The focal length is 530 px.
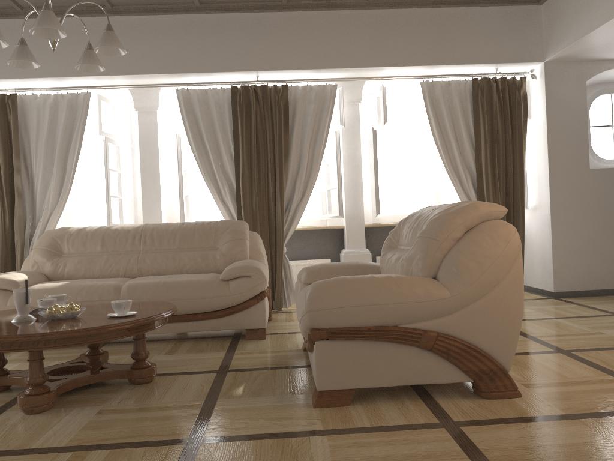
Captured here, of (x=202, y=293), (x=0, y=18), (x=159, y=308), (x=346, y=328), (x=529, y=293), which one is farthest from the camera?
(x=529, y=293)

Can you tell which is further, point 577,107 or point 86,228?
point 577,107

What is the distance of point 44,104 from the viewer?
513 centimetres

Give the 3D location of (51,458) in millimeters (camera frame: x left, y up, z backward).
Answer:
(937, -836, -1953)

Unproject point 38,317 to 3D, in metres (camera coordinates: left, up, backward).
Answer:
(1.41, -0.46, -2.80)

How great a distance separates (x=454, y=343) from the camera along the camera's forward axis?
2.36 metres

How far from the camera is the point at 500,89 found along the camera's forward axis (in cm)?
529

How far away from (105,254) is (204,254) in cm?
82

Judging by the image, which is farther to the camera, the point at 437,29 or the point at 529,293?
the point at 529,293

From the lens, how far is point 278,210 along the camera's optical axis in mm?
5145

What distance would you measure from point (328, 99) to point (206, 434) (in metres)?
3.82

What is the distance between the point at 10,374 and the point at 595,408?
287cm

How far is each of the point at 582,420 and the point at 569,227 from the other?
3536mm

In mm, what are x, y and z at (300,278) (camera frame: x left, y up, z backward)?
(44, -310, -3412)

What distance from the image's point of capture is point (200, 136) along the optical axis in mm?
5243

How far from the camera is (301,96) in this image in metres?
5.23

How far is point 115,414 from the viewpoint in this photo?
2400mm

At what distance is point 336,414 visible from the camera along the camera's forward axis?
2271mm

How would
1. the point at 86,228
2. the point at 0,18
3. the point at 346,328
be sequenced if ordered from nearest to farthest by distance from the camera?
1. the point at 346,328
2. the point at 86,228
3. the point at 0,18

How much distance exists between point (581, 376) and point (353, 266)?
138 centimetres

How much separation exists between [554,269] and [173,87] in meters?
4.23

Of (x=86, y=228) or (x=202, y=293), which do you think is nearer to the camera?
(x=202, y=293)

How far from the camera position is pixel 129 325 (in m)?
2.54
